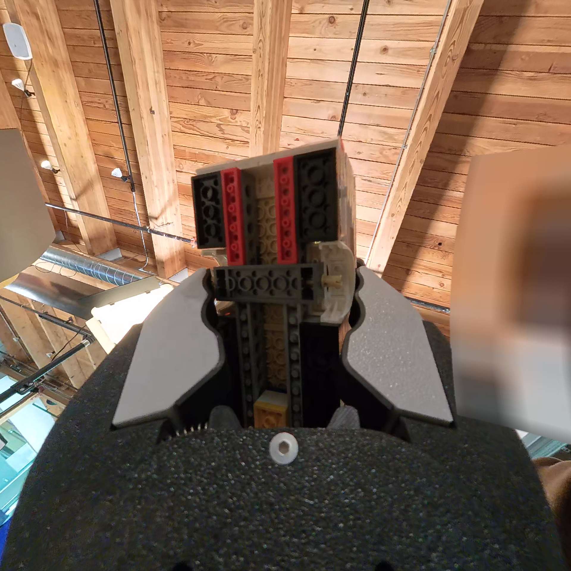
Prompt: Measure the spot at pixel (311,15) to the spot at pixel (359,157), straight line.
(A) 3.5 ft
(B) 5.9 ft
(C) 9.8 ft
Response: A

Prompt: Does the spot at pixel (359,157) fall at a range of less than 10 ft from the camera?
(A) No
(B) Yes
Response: B

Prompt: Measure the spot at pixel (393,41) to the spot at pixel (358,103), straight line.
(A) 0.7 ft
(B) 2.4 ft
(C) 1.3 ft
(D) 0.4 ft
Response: C

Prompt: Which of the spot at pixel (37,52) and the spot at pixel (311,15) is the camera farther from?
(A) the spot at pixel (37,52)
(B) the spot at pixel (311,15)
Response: A

